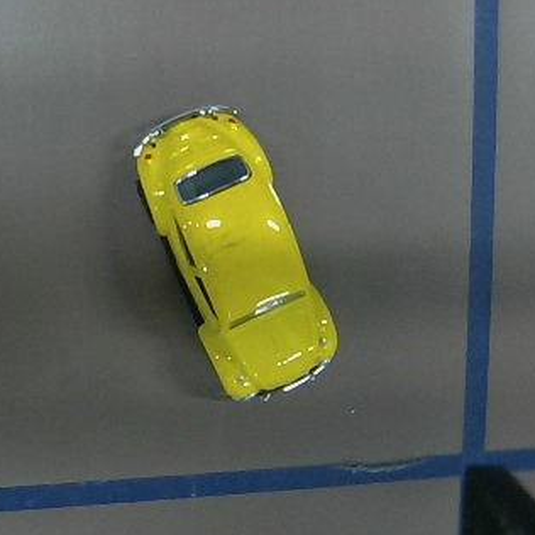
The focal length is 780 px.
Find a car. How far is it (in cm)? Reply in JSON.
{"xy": [205, 183], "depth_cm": 26.8}
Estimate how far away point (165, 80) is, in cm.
29.4
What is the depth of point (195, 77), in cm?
29.5
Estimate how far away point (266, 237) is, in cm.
26.9
